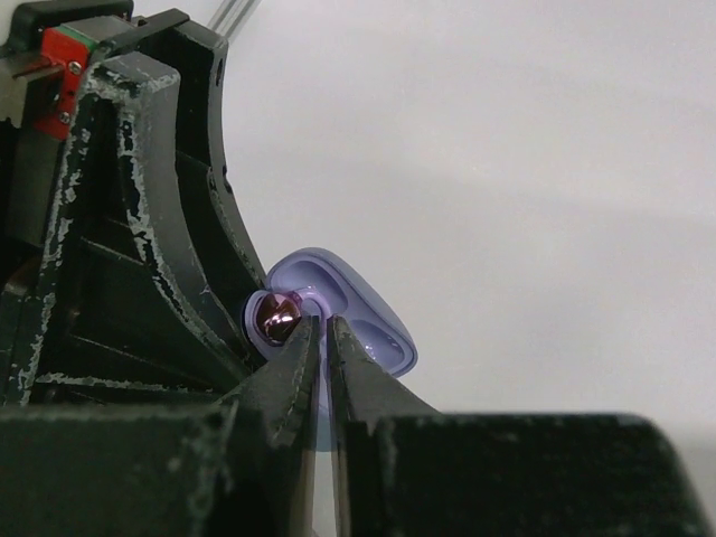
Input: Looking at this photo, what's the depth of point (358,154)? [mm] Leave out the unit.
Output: 650
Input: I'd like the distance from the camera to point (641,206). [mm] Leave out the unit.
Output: 529
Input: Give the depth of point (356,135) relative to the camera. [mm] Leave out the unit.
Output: 652
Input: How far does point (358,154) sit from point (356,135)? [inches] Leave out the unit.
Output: 1.0
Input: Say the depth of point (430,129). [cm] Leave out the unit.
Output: 61.4
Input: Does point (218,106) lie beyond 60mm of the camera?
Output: yes
